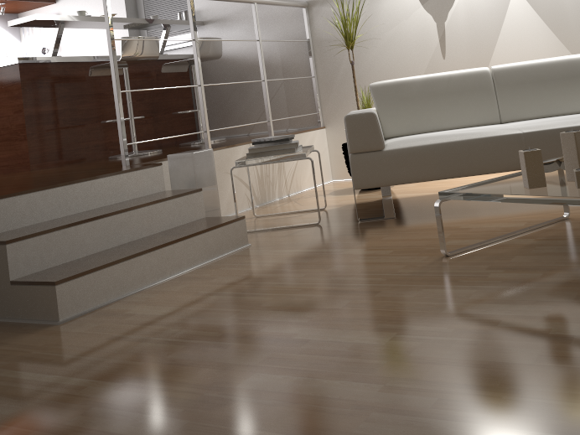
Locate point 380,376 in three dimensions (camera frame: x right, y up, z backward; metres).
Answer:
(0.21, -0.37, -1.87)

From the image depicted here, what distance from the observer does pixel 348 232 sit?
3756 millimetres

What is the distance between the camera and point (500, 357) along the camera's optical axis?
1883mm

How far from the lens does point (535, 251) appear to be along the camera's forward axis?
9.41 ft

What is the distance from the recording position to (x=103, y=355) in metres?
2.33

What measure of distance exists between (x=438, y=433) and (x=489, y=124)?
3042 mm

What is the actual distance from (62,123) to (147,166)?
1758 millimetres

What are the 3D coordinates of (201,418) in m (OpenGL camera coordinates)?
(-0.20, -0.44, -1.77)

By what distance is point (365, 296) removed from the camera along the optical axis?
8.45 ft

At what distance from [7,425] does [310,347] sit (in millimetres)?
786

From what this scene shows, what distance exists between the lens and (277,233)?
13.1ft

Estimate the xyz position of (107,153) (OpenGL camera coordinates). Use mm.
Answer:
(-1412, 488, -5698)

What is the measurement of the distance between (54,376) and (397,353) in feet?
3.16

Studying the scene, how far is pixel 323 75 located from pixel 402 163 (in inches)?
91.8

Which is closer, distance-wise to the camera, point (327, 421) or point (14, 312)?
point (327, 421)

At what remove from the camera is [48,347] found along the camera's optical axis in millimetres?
2495

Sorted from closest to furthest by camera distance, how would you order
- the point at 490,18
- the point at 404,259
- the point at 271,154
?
the point at 404,259, the point at 271,154, the point at 490,18

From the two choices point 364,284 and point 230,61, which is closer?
point 364,284

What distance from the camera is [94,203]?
356 centimetres

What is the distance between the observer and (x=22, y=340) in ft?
8.59

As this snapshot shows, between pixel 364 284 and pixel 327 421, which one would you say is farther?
pixel 364 284

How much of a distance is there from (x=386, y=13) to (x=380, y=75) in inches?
19.2

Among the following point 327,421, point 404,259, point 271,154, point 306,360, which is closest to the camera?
point 327,421
